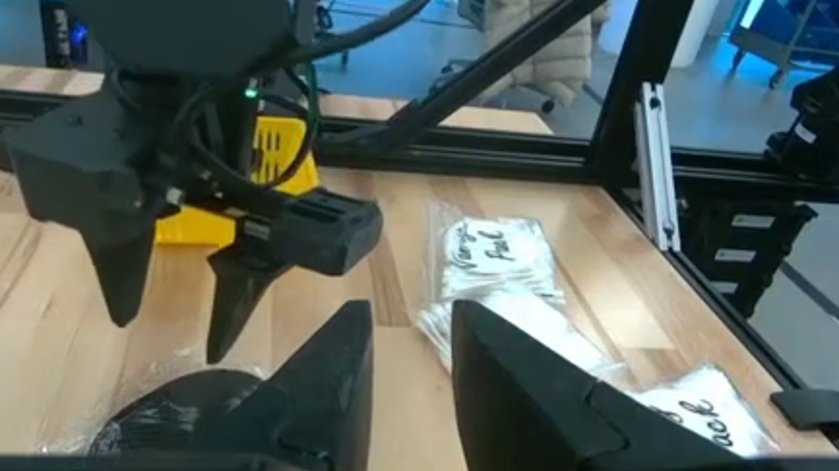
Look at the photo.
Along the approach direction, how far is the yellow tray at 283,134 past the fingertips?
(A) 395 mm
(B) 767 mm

(A) 395 mm

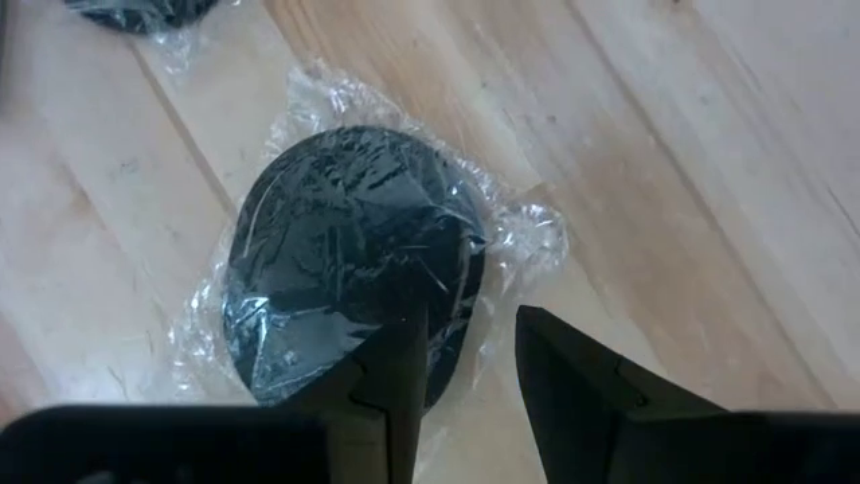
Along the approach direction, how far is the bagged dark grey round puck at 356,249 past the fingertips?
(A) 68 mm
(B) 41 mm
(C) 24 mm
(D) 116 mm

(C) 24 mm

